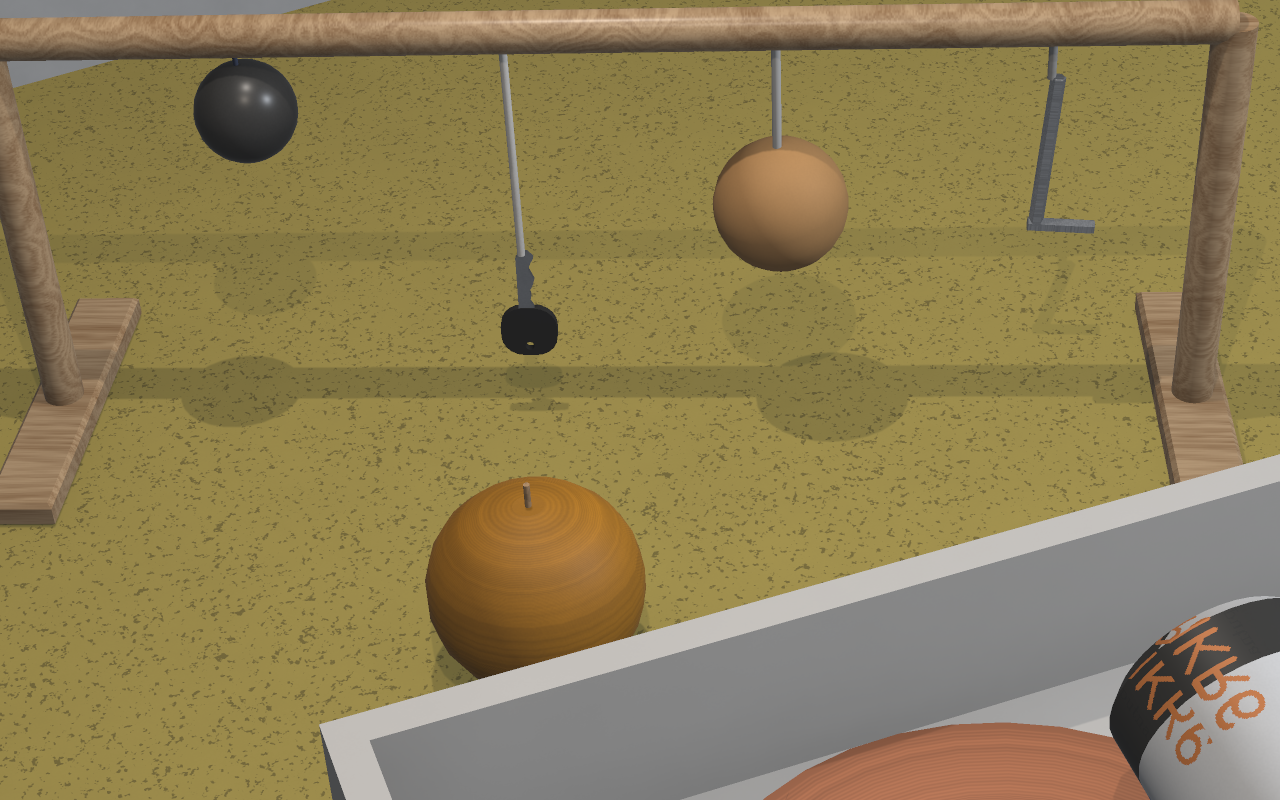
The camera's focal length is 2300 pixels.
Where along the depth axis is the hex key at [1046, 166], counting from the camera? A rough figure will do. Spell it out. Ninety-four centimetres
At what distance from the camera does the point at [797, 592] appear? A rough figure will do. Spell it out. Eighty-two centimetres
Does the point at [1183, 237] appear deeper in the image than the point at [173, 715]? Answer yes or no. Yes
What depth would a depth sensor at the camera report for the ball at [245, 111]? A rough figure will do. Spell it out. Ninety-three centimetres
